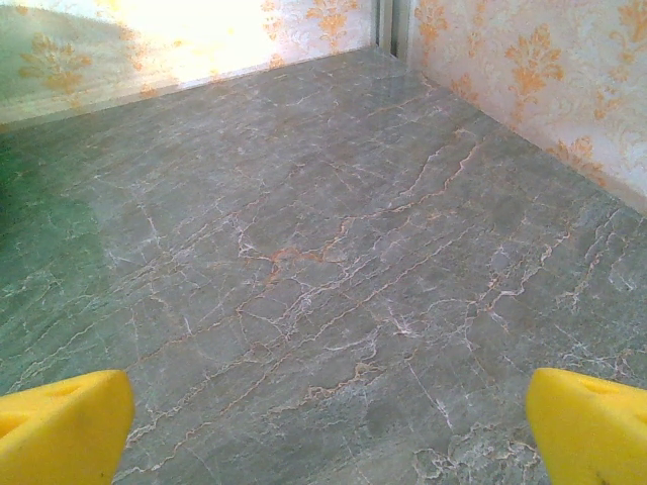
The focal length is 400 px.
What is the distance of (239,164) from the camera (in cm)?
29.4

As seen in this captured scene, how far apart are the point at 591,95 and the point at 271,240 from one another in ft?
0.830

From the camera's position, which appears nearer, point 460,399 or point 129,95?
point 460,399

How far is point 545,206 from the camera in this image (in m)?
0.242

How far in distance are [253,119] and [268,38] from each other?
142 millimetres

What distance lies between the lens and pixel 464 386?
166mm

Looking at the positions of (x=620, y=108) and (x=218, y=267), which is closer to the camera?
(x=218, y=267)

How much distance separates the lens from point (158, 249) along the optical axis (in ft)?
0.773

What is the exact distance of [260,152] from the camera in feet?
0.996

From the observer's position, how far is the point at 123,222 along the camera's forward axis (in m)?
0.254

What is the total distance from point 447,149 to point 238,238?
6.54 inches

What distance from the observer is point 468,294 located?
0.199 meters

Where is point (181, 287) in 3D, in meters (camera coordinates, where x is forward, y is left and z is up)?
(0.213, 0.079, -0.026)

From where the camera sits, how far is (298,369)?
0.176m

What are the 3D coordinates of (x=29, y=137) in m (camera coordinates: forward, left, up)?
(0.345, 0.262, 0.089)

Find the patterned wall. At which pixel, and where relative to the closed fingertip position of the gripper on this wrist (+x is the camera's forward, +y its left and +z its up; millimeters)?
(526, 82), offset (237, -167, 167)

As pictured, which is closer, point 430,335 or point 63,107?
point 430,335

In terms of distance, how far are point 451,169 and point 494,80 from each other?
0.146 m
